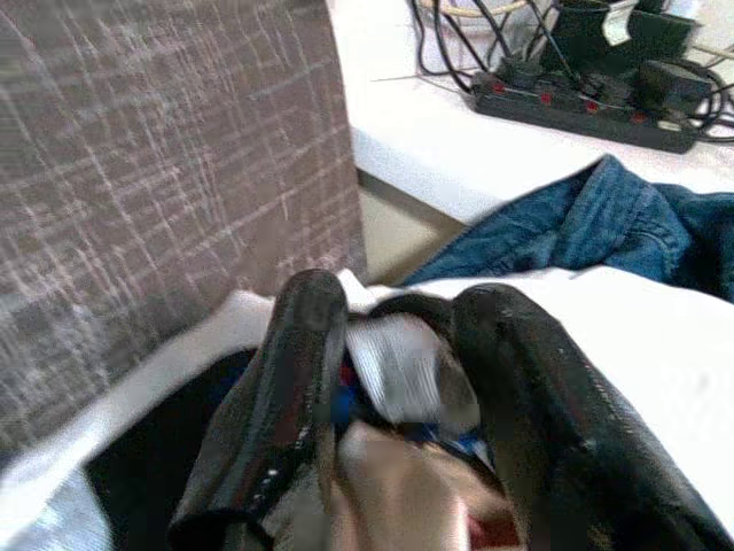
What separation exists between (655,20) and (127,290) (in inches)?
22.10

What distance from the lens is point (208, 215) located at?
0.279 metres

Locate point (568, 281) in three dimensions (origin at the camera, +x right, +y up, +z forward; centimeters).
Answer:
(10.5, -0.7, 24.4)

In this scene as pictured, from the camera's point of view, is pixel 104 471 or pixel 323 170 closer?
pixel 104 471

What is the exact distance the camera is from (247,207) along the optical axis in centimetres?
29.7

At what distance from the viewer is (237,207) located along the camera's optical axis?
29.2 centimetres

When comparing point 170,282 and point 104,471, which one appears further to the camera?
point 170,282

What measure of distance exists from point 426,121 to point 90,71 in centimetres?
26.2

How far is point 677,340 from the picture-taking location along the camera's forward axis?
0.191 m

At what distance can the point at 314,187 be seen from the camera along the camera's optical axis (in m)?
0.334

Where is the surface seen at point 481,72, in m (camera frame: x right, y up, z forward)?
(0.117, 0.203, 0.479)

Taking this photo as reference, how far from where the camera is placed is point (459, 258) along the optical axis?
33.1 cm

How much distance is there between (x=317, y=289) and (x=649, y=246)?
236mm

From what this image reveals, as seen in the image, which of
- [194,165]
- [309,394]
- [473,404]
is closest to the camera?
[309,394]

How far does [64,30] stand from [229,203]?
0.116 m

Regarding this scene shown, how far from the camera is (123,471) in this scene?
12.9 centimetres

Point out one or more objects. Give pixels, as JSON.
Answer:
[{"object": "bunched light garment", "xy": [397, 366]}]

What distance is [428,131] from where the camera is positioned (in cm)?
38.7
